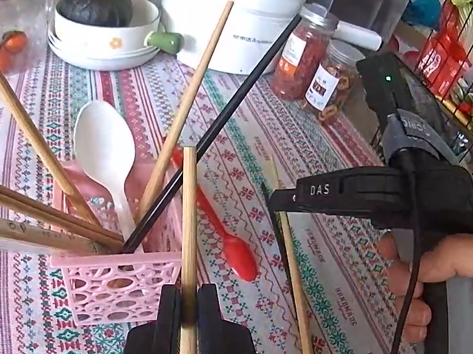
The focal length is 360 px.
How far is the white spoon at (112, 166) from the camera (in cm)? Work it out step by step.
True size ≈ 3.1 cm
Opposite edges: (92, 179), (134, 154)
Apparent size = √((134 - 92)² + (179 - 154)²) = 49 px
Distance from the camera = focal length · true size / apparent size = 360 · 3.1 / 49 = 22.8 cm
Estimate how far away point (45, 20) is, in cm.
44.5
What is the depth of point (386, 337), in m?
0.287
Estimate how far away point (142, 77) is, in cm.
47.9
